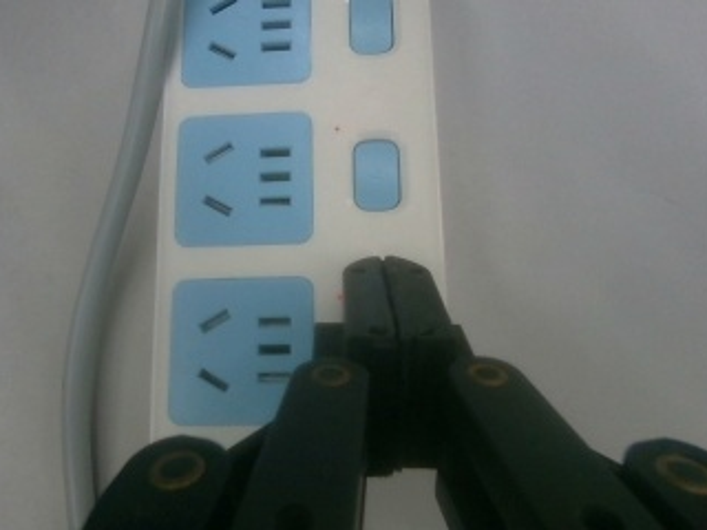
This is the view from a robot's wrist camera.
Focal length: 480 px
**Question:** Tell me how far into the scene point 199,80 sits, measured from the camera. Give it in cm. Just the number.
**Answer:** 12

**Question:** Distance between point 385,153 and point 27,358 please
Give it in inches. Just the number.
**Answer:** 5

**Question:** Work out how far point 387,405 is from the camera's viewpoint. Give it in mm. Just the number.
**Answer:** 78

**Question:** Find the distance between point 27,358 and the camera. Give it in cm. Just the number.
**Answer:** 14

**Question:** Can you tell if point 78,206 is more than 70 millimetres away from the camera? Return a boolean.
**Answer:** true

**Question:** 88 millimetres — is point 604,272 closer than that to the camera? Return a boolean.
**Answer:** false

